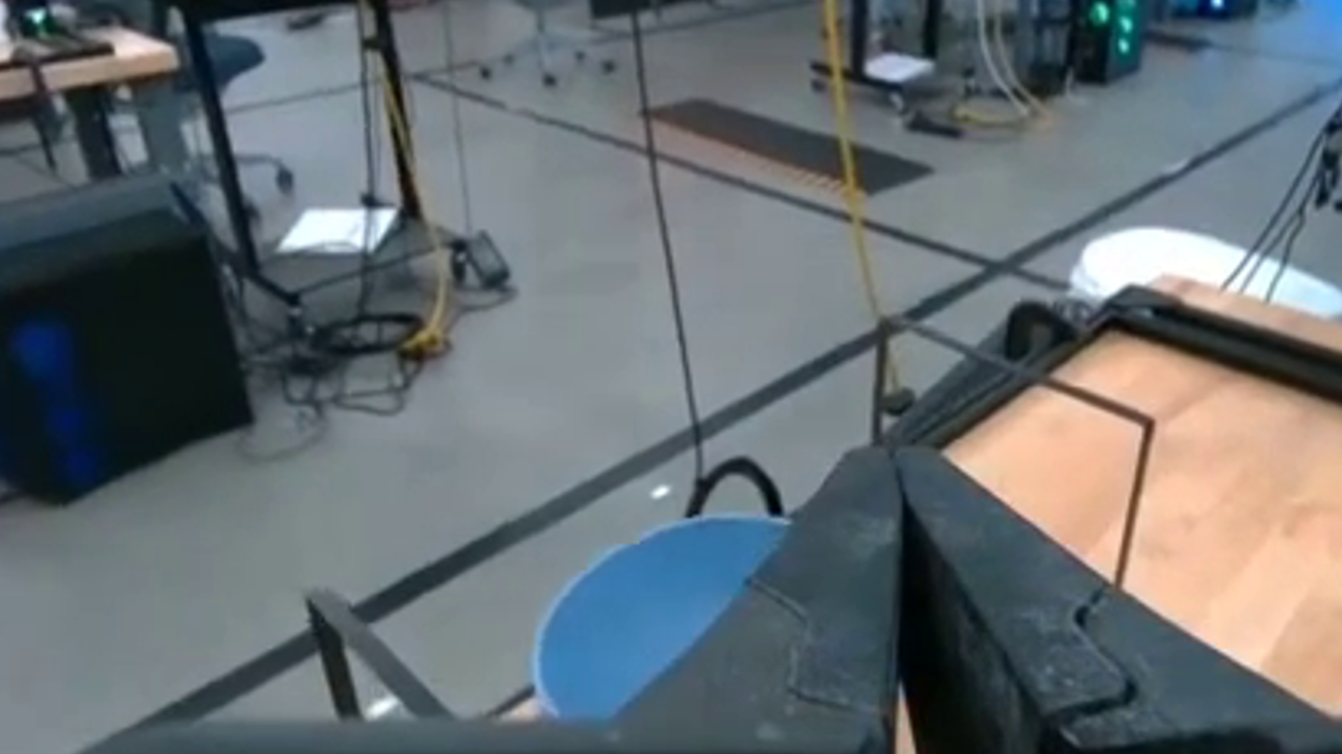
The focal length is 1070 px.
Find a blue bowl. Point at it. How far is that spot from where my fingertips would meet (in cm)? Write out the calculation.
Where the fingertips would meet: at (904, 491), depth ~ 11.0 cm
Blue bowl: at (634, 611), depth ~ 52.7 cm
Forward = object depth - fingertip depth = 52.7 - 11.0 = 41.7 cm
Right of the fingertips ~ -9.5 cm
Down from the fingertips ~ 13.3 cm
Total distance = sqrt(forward**2 + right**2 + down**2) = sqrt(41.7**2 + (-9.5)**2 + 13.3**2) = 44.8 cm
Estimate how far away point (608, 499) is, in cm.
225.0
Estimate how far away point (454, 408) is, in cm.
256.9
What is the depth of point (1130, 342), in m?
1.103
